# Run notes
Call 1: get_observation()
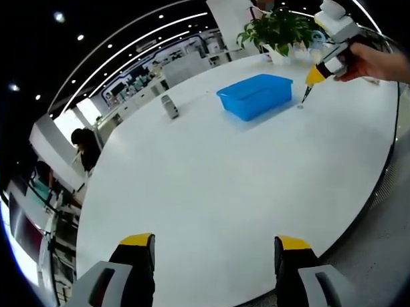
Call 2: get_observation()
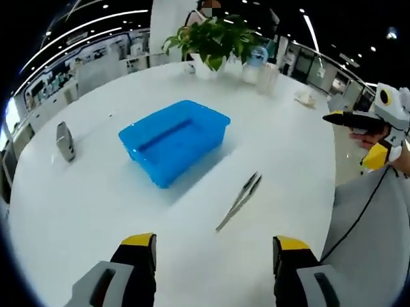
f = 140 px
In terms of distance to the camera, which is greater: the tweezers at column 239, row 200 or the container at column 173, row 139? The container sits farther back.
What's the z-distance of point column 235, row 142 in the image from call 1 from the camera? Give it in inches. 10.4 inches or so.
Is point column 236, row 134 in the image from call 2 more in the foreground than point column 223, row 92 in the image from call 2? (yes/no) yes
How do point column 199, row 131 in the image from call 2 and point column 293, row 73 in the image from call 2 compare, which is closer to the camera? Point column 199, row 131 in the image from call 2 is nearer.
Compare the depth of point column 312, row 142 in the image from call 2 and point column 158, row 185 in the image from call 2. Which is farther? Probably point column 312, row 142 in the image from call 2.
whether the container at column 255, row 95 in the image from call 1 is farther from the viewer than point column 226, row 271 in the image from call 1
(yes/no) yes
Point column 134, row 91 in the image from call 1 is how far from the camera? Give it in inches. Looks like 180.1 inches.
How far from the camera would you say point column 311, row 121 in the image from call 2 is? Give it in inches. The depth is 16.9 inches.
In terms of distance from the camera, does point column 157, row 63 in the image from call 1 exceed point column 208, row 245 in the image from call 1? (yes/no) yes
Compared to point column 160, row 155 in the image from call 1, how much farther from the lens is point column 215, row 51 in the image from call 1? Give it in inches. It's 94.0 inches farther away.
